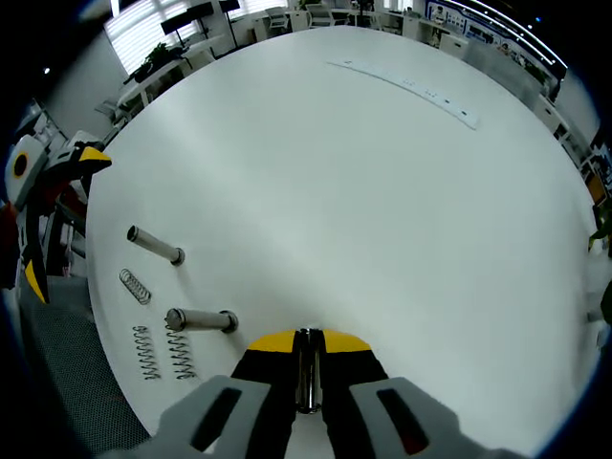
which is nearer, the surface at (x=339, y=221) or the surface at (x=146, y=223)
Options: the surface at (x=339, y=221) | the surface at (x=146, y=223)
the surface at (x=339, y=221)
Depth-wise, which is further back, the surface at (x=344, y=170) or the surface at (x=388, y=235)?
Options: the surface at (x=388, y=235) | the surface at (x=344, y=170)
the surface at (x=344, y=170)
Which is nearer to us in this shot, the surface at (x=213, y=118) or the surface at (x=303, y=240)?
Options: the surface at (x=213, y=118) | the surface at (x=303, y=240)
the surface at (x=303, y=240)
How far does the surface at (x=295, y=78) lie from the point of view of this shot?
Options: 10.4in | 2.2in | 6.2in | 3.7in
10.4in
In three-dimensional space, how far apart are the surface at (x=344, y=170) and the surface at (x=213, y=118)?
Options: 5.6in | 8.9in
8.9in
Measure how far the surface at (x=295, y=78) and the surface at (x=339, y=221) are from each other.
Options: 11.1in | 7.7in
11.1in
